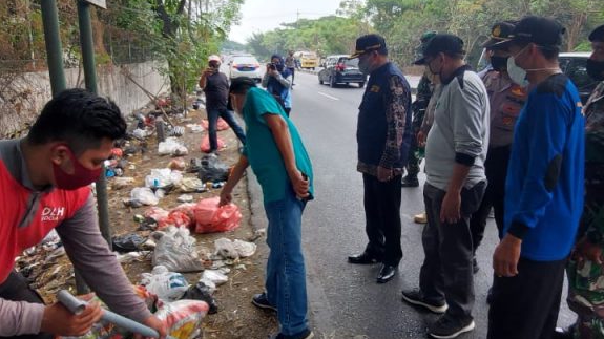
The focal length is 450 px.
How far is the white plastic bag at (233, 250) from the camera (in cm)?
365.4
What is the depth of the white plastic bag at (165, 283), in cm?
283.0
